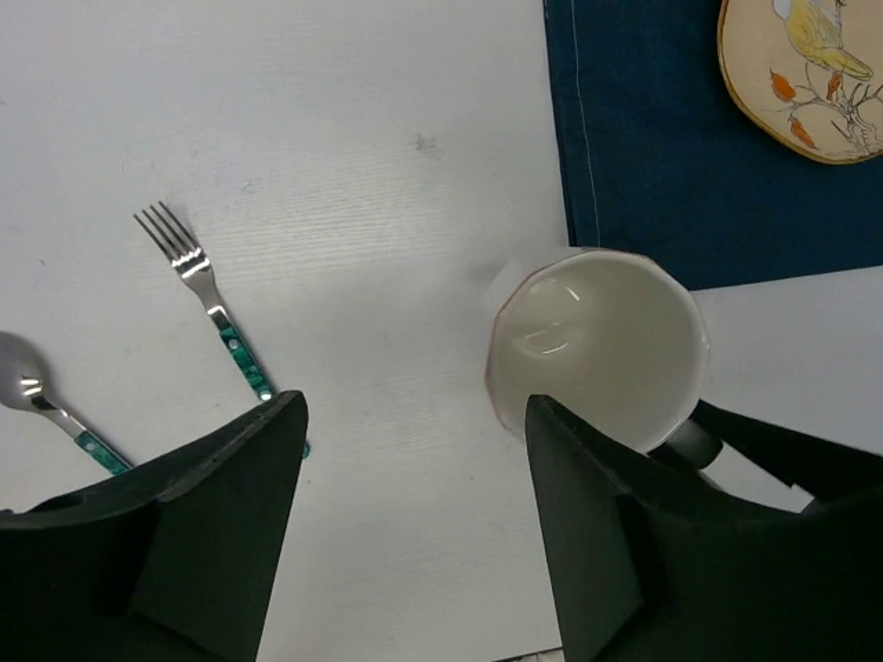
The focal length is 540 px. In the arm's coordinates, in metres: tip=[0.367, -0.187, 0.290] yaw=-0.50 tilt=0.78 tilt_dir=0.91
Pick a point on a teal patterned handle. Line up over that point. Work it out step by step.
Teal patterned handle: pixel (102, 454)
Spot straight below the gripper: (376, 322)
Error right in the picture ≈ -0.203 m
Error up in the picture ≈ -0.096 m
Picture right, in the arm's axes = (cos(yaw), sin(yaw)) = (cos(-0.50), sin(-0.50)) = (0.878, -0.479)
Picture up, in the arm's axes = (-sin(yaw), cos(yaw)) = (0.479, 0.878)
Move = error right × picture right + error up × picture up = -0.203 × (0.878, -0.479) + (-0.096) × (0.479, 0.878) = (-0.224, 0.013) m
Goal = tip + move = (0.367, -0.187) + (-0.224, 0.013) = (0.143, -0.174) m
Length of the move = √((-0.224)² + 0.013²) = 0.224 m
Already lined up (within 0.02 m)? 0.224 ≥ 0.02, so no
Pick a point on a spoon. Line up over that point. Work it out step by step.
Spoon: pixel (22, 382)
Spot straight below the gripper: (376, 322)
Error right in the picture ≈ -0.254 m
Error up in the picture ≈ -0.042 m
Picture right, in the arm's axes = (cos(yaw), sin(yaw)) = (cos(-0.50), sin(-0.50)) = (0.878, -0.479)
Picture up, in the arm's axes = (-sin(yaw), cos(yaw)) = (0.479, 0.878)
Move = error right × picture right + error up × picture up = -0.254 × (0.878, -0.479) + (-0.042) × (0.479, 0.878) = (-0.243, 0.085) m
Goal = tip + move = (0.367, -0.187) + (-0.243, 0.085) = (0.124, -0.102) m
Length of the move = √((-0.243)² + 0.085²) = 0.257 m
Already lined up (within 0.02 m)? 0.257 ≥ 0.02, so no
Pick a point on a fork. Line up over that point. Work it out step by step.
Fork: pixel (160, 224)
Spot straight below the gripper: (376, 322)
Error right in the picture ≈ -0.153 m
Error up in the picture ≈ 0.072 m
Picture right, in the arm's axes = (cos(yaw), sin(yaw)) = (cos(-0.50), sin(-0.50)) = (0.878, -0.479)
Picture up, in the arm's axes = (-sin(yaw), cos(yaw)) = (0.479, 0.878)
Move = error right × picture right + error up × picture up = -0.153 × (0.878, -0.479) + 0.072 × (0.479, 0.878) = (-0.100, 0.137) m
Goal = tip + move = (0.367, -0.187) + (-0.100, 0.137) = (0.267, -0.050) m
Length of the move = √((-0.100)² + 0.137²) = 0.170 m
Already lined up (within 0.02 m)? 0.170 ≥ 0.02, so no
